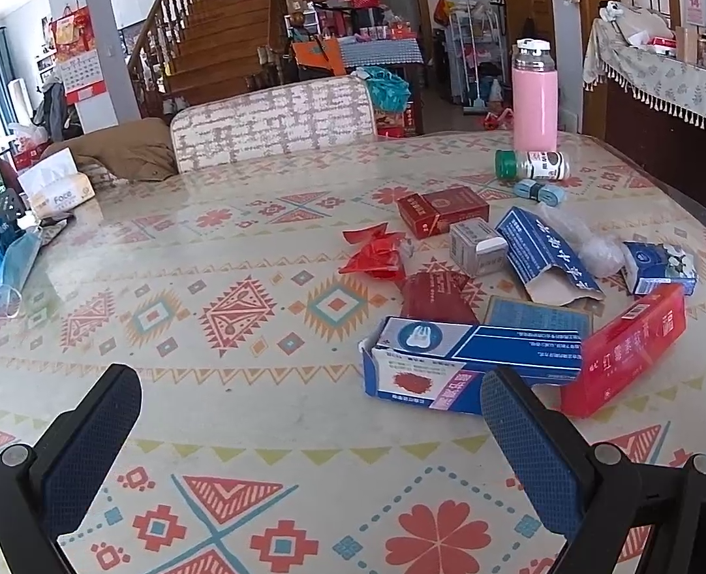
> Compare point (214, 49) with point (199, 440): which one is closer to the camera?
point (199, 440)
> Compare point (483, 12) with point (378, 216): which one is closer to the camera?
point (378, 216)
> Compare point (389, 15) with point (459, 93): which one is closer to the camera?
point (389, 15)
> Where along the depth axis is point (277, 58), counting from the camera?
About 2.43 m from the camera.
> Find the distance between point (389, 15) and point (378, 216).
approx 3.04 m
